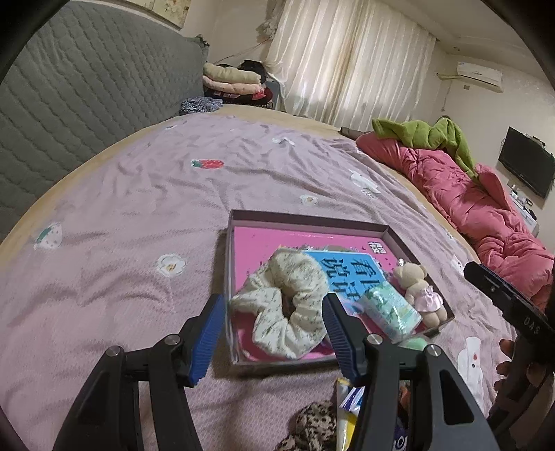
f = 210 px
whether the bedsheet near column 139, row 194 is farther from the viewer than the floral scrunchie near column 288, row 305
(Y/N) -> Y
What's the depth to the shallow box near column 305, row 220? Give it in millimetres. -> About 340 mm.
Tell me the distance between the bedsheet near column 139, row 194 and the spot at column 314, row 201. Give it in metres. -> Roughly 0.336 m in a straight line.
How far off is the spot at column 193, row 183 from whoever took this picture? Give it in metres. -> Approximately 0.372 m.
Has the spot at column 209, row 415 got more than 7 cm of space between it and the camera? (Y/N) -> Y
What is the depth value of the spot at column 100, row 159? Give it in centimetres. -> Roughly 38.0 cm.
